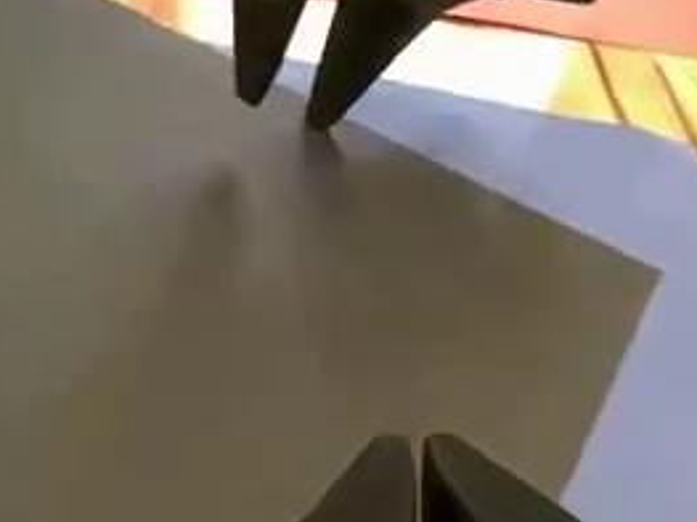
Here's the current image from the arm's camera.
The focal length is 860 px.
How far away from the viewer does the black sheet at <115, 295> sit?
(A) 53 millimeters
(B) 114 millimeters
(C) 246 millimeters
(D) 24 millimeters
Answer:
C
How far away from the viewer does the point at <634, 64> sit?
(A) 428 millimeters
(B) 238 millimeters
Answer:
A
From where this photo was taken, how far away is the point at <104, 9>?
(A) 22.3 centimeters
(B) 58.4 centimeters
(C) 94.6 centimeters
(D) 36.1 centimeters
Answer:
D
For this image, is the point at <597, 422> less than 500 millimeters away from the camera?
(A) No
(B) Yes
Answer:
B
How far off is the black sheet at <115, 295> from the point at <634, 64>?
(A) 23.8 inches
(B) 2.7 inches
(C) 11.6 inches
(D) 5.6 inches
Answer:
C
